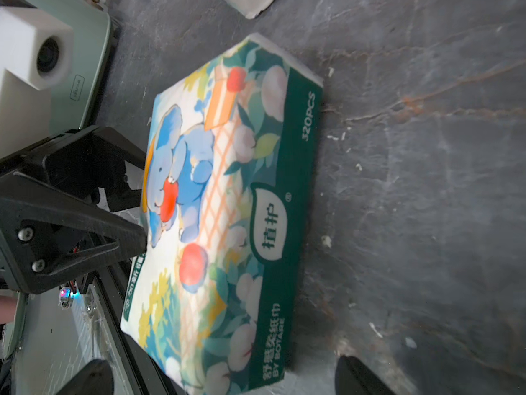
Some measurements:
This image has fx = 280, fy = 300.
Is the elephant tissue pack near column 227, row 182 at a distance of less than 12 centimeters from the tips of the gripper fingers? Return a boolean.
true
